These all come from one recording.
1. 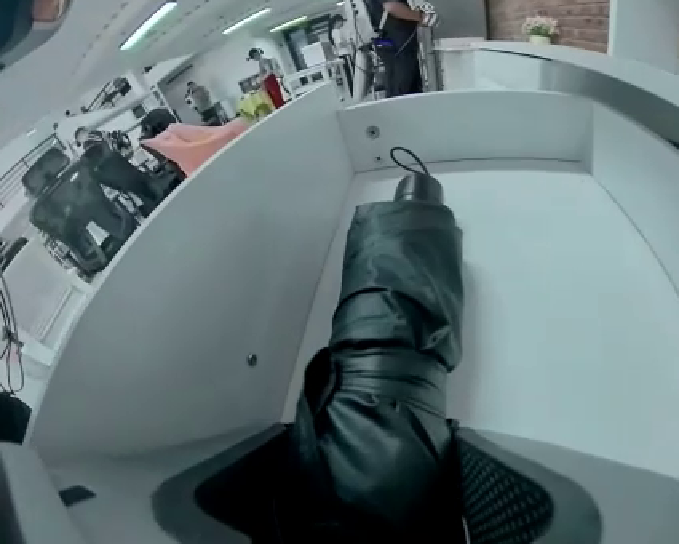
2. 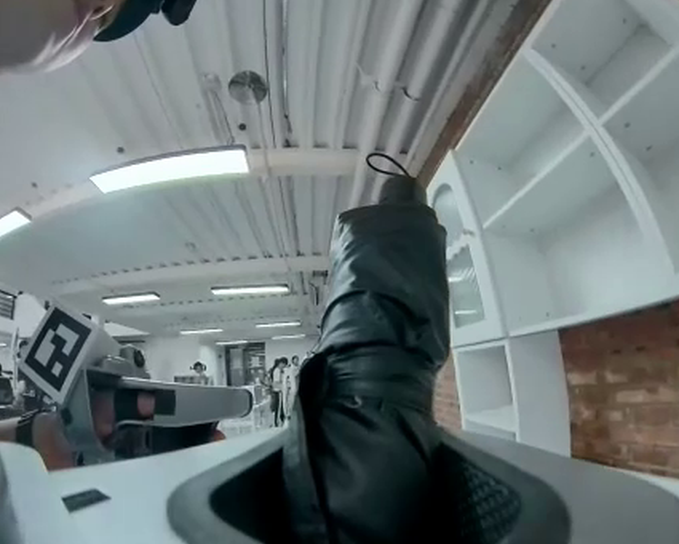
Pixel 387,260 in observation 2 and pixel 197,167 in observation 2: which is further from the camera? pixel 197,167 in observation 2
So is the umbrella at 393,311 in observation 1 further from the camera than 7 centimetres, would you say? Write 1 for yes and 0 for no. 1
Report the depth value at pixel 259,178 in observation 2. Maybe 218.7 centimetres.
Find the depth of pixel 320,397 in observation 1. I'd say 8.8 centimetres.
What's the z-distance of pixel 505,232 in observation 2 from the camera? Its depth is about 62.9 centimetres.
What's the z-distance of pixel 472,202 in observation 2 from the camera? 67.5 centimetres.
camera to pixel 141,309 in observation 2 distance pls It's about 393.2 centimetres away.
